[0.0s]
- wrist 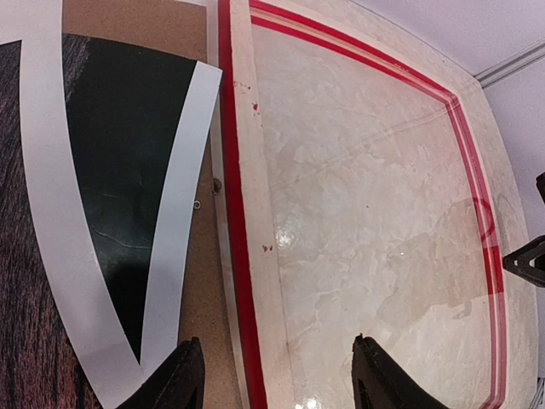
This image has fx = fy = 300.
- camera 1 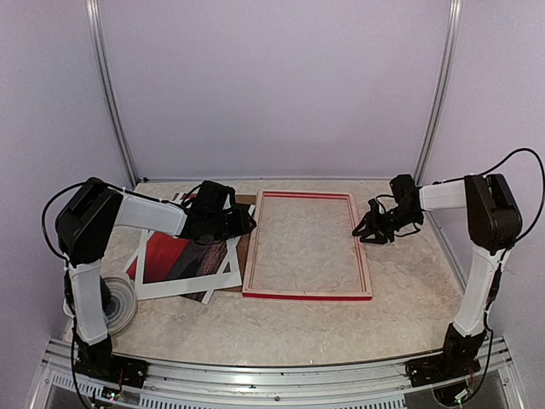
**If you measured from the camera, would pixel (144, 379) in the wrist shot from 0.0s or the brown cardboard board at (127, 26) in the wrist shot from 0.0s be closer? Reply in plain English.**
Pixel (144, 379) in the wrist shot from 0.0s.

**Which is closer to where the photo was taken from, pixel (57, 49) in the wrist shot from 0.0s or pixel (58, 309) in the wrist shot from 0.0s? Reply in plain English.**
The closer one is pixel (58, 309) in the wrist shot from 0.0s.

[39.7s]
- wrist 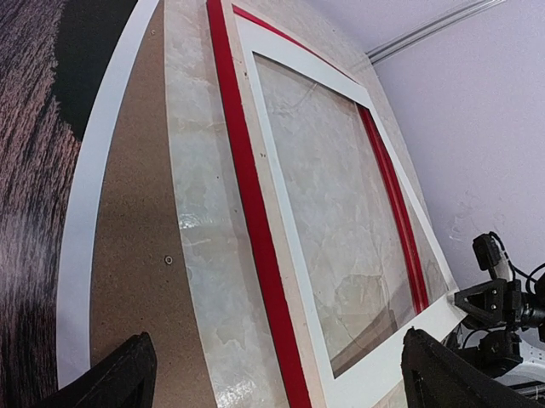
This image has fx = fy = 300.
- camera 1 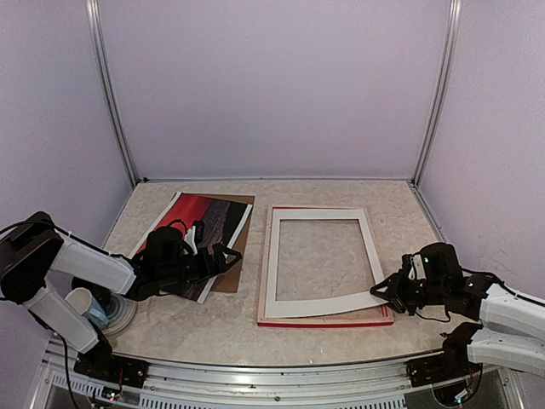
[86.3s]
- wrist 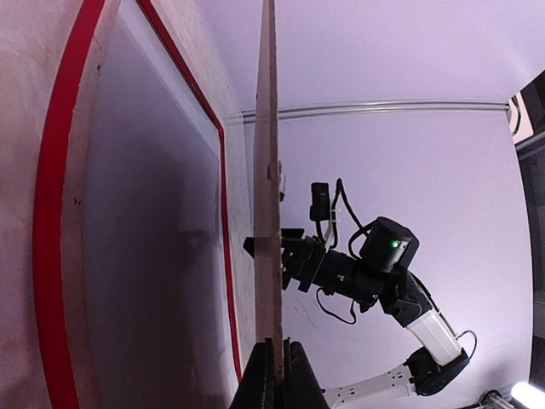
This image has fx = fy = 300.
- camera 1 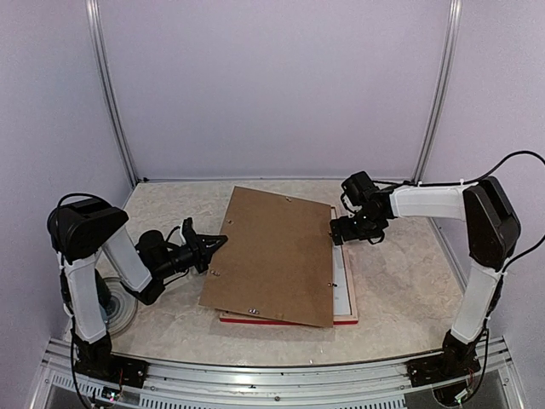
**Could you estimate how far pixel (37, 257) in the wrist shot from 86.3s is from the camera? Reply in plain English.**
102 millimeters from the camera.

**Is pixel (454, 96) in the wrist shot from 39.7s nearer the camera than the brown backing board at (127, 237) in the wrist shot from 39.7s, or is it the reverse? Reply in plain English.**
That's the brown backing board at (127, 237) in the wrist shot from 39.7s.

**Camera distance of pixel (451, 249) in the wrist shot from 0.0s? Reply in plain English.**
Approximately 260 millimeters.

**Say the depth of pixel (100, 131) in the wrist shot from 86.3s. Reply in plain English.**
165 millimeters from the camera.

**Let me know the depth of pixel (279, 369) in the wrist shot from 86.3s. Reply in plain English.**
Estimated at 74 millimeters.

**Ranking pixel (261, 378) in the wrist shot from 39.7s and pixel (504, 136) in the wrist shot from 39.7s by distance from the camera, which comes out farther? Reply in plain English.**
My answer is pixel (504, 136) in the wrist shot from 39.7s.

